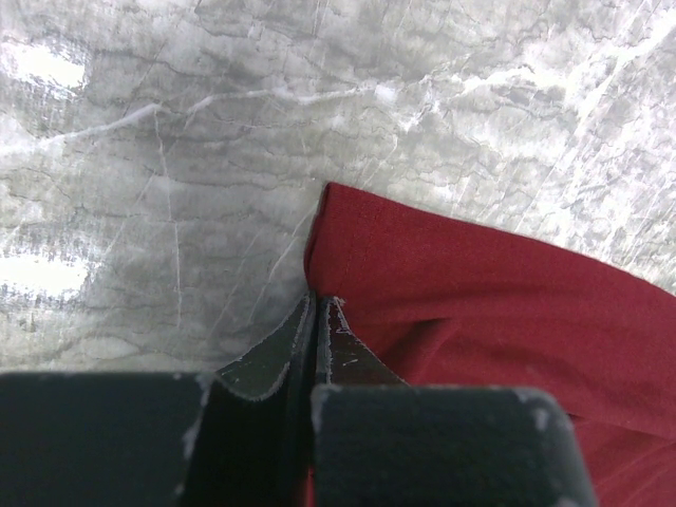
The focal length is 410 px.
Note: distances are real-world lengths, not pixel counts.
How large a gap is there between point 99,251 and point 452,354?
0.144m

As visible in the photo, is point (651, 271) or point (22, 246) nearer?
point (22, 246)

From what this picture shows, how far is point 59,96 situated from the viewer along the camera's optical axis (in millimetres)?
105

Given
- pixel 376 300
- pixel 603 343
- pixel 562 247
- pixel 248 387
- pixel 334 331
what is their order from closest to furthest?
pixel 248 387
pixel 334 331
pixel 376 300
pixel 562 247
pixel 603 343

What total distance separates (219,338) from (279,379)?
0.075 meters

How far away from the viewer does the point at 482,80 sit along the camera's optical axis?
5.96 inches

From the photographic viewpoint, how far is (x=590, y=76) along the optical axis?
171 mm

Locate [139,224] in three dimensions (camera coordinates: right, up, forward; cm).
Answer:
(-5.8, 0.9, 12.2)

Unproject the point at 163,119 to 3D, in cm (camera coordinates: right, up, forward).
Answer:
(-4.9, 3.8, 11.6)

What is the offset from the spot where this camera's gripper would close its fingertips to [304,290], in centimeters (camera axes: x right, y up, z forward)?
(-0.6, 0.5, 0.2)

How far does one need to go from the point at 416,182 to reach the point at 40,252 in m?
0.123

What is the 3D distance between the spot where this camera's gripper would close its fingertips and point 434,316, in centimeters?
5.4

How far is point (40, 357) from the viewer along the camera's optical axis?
0.123m

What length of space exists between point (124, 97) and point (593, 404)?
0.893ft

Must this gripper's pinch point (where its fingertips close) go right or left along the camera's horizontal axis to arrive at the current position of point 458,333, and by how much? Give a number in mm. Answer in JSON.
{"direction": "right", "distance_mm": 61}

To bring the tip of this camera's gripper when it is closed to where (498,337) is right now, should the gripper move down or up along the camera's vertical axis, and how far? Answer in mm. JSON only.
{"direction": "down", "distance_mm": 21}

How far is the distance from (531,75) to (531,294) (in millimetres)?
96

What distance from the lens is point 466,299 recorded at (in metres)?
0.178

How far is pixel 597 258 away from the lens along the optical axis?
0.691 feet

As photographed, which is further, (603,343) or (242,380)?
(603,343)

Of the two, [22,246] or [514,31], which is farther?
[514,31]

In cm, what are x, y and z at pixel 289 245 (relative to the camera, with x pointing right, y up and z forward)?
(-1.6, 0.4, 14.3)

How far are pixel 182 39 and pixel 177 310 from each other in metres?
0.081

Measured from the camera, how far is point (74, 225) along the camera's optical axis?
0.380 feet

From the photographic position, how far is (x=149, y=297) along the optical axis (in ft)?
0.427

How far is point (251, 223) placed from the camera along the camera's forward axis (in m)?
0.135

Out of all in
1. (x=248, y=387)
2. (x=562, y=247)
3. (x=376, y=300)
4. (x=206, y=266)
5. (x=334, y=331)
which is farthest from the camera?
(x=562, y=247)
